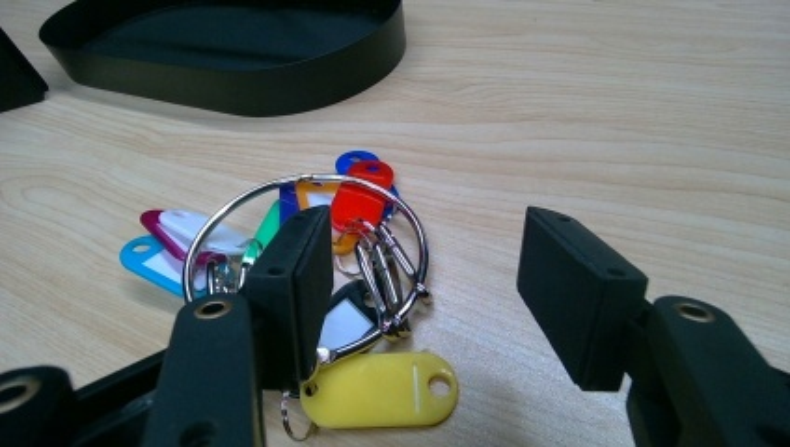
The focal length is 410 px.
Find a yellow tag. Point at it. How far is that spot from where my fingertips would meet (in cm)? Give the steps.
Where the fingertips would meet: at (426, 246), depth ≈ 11.2 cm
Yellow tag: at (382, 390), depth ≈ 12.1 cm
Forward = object depth − fingertip depth = 12.1 − 11.2 = 0.9 cm
Right of the fingertips ≈ -1.2 cm
Down from the fingertips ≈ 4.4 cm
Distance = √(forward² + right² + down²) = √(0.9² + (-1.2)² + 4.4²) = 4.6 cm
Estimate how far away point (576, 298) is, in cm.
7.7
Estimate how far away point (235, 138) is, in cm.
22.9
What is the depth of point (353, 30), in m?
0.305
